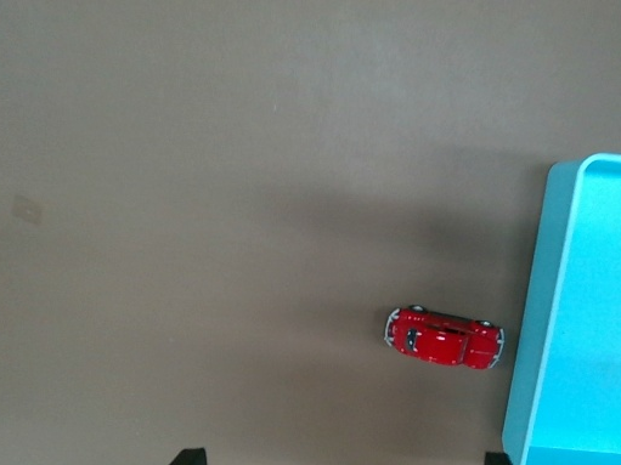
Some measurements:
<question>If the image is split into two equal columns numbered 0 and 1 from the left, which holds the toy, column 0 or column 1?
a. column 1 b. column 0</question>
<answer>a</answer>
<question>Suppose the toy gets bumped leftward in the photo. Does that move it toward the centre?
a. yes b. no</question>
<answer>a</answer>
